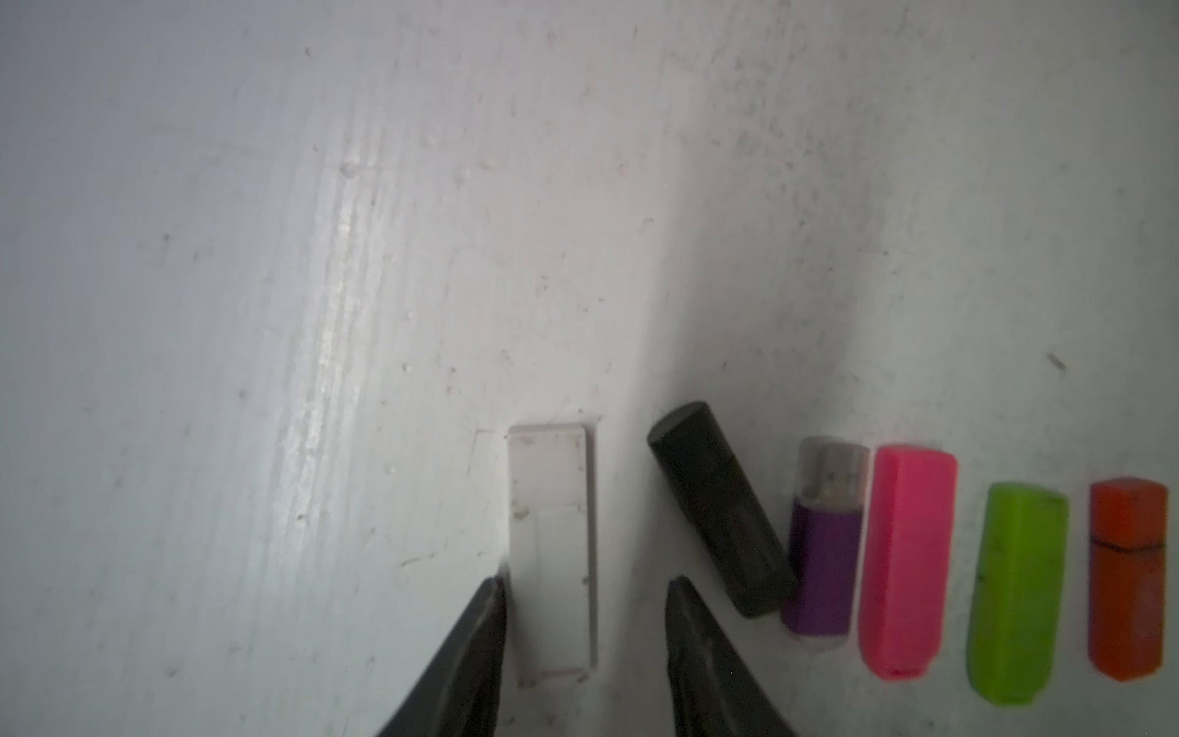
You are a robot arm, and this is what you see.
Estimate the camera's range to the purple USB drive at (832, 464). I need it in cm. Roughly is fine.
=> About 10 cm.
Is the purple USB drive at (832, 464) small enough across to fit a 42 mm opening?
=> Yep.
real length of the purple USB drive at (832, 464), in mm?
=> I'd say 48 mm.
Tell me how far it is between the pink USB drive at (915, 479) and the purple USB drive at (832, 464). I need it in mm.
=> I get 24 mm.
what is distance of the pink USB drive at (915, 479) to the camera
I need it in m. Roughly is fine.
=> 0.11 m.
